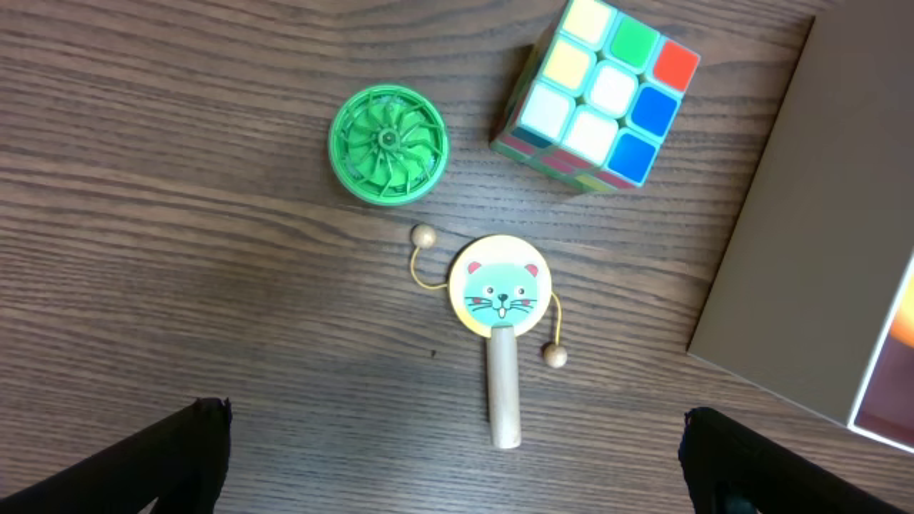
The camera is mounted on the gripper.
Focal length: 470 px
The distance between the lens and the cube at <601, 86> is 17.3 centimeters.
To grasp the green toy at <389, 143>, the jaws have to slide left.
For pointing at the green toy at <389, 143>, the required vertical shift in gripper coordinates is up.
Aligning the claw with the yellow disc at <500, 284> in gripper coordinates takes 2.0 centimeters right and 3.7 centimeters down.
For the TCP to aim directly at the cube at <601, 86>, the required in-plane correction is 5.4 centimeters right and 5.4 centimeters up.
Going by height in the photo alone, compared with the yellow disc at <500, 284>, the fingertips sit lower.
